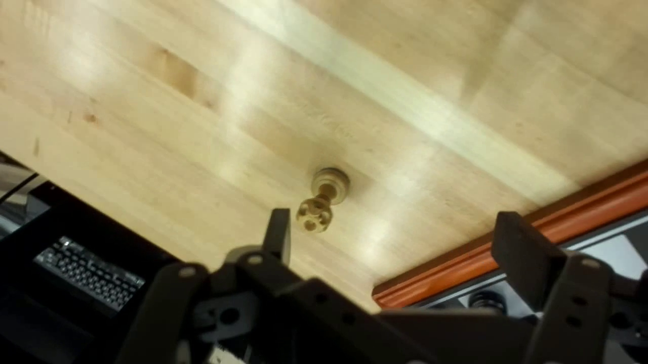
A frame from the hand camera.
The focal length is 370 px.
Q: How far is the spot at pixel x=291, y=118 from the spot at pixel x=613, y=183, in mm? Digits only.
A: 216
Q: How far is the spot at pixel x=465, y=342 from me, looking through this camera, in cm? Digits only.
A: 8.5
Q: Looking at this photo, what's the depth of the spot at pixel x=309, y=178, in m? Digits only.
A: 0.303
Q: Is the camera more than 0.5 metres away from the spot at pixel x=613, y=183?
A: No.
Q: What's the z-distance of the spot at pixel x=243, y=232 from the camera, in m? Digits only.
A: 0.354
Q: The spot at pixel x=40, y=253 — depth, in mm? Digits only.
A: 799
